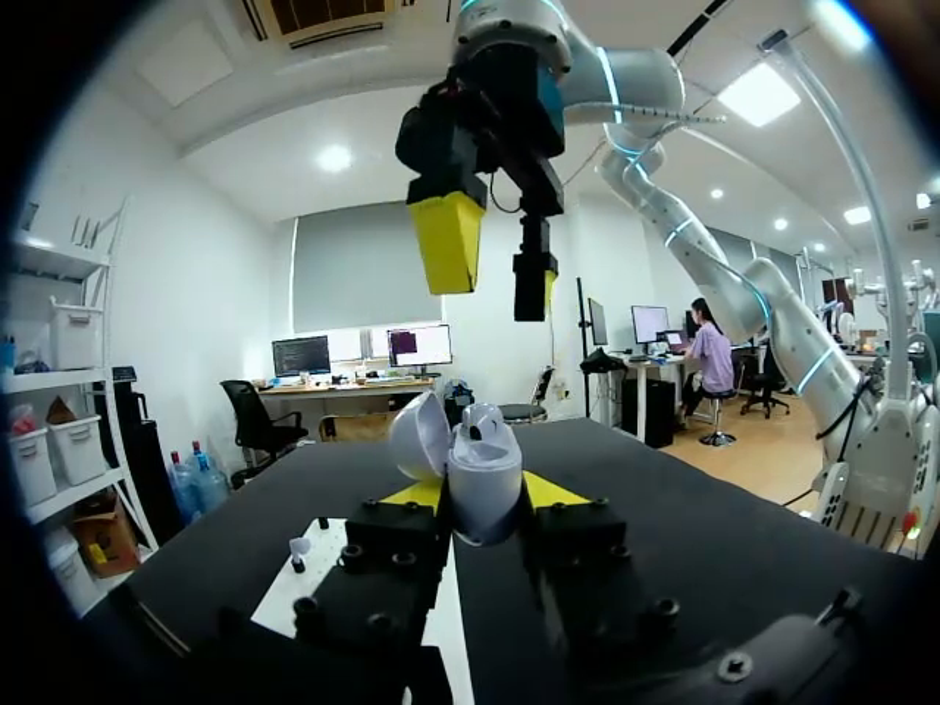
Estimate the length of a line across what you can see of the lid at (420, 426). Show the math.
True size ≈ 3.3 cm
Opposite edges: (420, 395), (420, 479)
Apparent size = 479 - 395 = 84 px
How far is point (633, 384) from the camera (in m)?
2.432
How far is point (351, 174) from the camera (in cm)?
212.9
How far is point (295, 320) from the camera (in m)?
2.727
